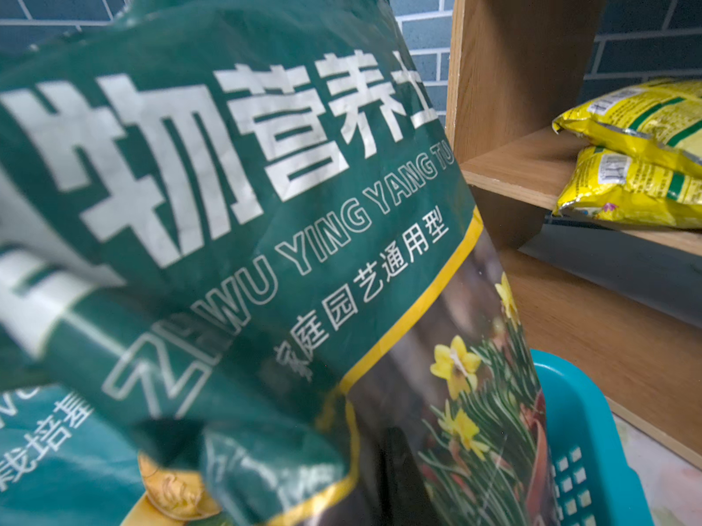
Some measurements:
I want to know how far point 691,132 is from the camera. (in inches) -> 6.6in
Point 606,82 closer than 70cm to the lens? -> Yes
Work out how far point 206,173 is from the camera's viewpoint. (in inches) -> 2.8in
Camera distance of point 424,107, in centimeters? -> 13.6cm
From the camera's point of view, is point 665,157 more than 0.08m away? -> Yes
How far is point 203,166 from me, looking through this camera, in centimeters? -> 7.0cm
